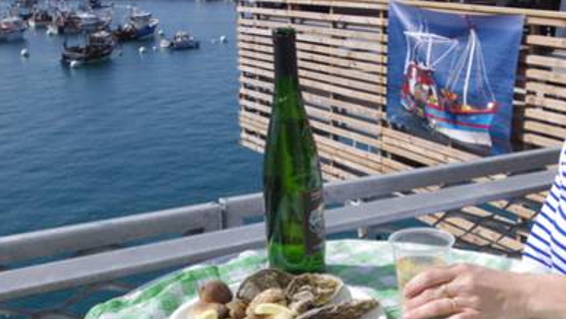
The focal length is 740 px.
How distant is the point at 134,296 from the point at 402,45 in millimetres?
9046

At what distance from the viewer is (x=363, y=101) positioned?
1180 cm

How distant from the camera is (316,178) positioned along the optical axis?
5.28 ft

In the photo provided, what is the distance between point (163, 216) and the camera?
180cm

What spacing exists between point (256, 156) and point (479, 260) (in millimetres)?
31303

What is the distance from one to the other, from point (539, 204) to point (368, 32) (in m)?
4.30

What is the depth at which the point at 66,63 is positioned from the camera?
2326 inches

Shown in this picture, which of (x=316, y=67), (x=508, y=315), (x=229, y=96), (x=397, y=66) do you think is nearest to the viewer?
(x=508, y=315)

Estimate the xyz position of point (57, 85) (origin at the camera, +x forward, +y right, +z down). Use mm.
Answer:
(50834, -15018, -4926)

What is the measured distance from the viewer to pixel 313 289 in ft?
4.47

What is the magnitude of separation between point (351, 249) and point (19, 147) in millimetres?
35959

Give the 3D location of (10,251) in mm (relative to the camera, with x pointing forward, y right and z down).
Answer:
(1643, -590, 200)

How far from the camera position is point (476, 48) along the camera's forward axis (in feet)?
28.6

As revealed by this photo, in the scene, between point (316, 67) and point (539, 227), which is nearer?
point (539, 227)

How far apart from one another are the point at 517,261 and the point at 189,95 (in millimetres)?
44653

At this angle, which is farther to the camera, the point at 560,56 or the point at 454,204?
the point at 560,56

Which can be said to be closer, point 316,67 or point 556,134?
point 556,134

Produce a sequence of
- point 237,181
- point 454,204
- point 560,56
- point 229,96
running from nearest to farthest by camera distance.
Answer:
point 454,204 < point 560,56 < point 237,181 < point 229,96

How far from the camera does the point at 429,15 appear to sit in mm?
9271

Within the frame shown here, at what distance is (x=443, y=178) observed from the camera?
7.33 ft

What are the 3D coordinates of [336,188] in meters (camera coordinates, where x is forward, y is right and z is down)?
(2.01, 0.15, 0.08)

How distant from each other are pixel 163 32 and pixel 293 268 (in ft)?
258

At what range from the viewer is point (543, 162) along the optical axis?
2.44 metres
